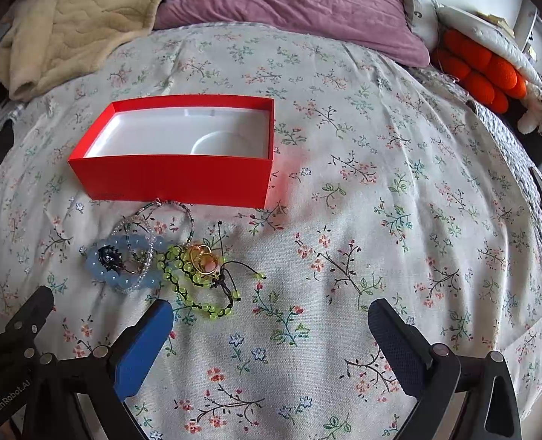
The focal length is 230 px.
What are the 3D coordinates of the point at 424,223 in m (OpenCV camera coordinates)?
(0.160, 0.002, 0.206)

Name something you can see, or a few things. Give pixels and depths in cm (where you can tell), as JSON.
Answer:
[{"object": "yellow-green bead bracelet", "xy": [190, 282]}, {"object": "floral bedspread", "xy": [355, 244], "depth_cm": 18.6}, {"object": "blue bead bracelet", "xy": [111, 272]}, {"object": "gold ring", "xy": [201, 252]}, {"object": "red box", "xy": [175, 184], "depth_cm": 17.4}]

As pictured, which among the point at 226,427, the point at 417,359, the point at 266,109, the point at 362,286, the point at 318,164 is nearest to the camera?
the point at 417,359

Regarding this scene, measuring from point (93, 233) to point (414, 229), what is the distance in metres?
0.307

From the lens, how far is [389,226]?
0.199m

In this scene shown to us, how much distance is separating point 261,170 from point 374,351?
0.517 feet

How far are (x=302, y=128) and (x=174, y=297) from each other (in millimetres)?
223

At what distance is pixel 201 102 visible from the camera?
0.204 meters

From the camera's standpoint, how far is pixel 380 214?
0.674ft

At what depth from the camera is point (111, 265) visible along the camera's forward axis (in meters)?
0.149

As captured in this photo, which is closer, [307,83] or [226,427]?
[226,427]

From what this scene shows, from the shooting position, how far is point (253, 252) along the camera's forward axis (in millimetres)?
175

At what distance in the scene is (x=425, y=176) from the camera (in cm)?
24.1

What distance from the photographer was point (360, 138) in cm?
26.5

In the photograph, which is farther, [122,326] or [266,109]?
[266,109]

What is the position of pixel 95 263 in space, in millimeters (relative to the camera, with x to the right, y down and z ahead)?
(-138, 31, 142)

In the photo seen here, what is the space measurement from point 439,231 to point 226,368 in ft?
0.786

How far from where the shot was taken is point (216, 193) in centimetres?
18.5
